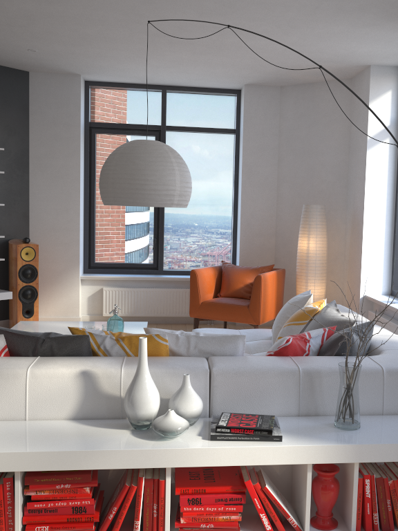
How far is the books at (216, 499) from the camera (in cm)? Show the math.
Endpoints: (179, 500), (245, 498)
Physical size ≈ 29.1 cm
Size in the image = √((245 - 179)² + (500 - 498)²) = 66 px
Focal length ≈ 610 px
Distance = focal length · physical size / size in the image = 610 · 29.1 / 66 = 269.0 cm
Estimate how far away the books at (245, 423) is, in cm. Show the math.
Endpoints: (216, 424), (273, 427)
Physical size ≈ 24.9 cm
Size in the image = √((273 - 216)² + (427 - 424)²) = 57 px
Distance = focal length · physical size / size in the image = 610 · 24.9 / 57 = 266.5 cm
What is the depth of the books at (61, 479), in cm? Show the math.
Endpoints: (24, 481), (98, 479)
Physical size ≈ 31.1 cm
Size in the image = √((98 - 24)² + (481 - 479)²) = 74 px
Distance = focal length · physical size / size in the image = 610 · 31.1 / 74 = 256.4 cm
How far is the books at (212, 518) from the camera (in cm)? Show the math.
Endpoints: (175, 517), (239, 524)
Physical size ≈ 27.9 cm
Size in the image = √((239 - 175)² + (524 - 517)²) = 64 px
Distance = focal length · physical size / size in the image = 610 · 27.9 / 64 = 265.9 cm
